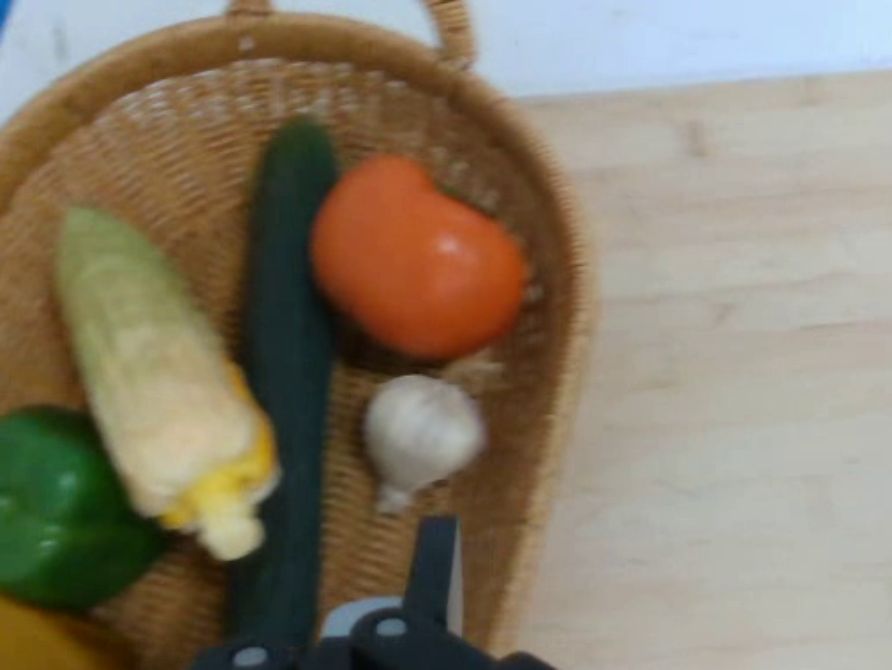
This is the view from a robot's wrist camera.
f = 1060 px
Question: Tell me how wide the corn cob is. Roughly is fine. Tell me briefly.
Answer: 52 mm or so.

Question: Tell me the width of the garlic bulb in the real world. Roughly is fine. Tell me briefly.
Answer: Looks like 47 mm.

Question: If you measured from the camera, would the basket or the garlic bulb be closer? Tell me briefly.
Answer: The garlic bulb, it seems.

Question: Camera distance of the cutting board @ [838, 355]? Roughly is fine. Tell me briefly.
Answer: Around 497 mm.

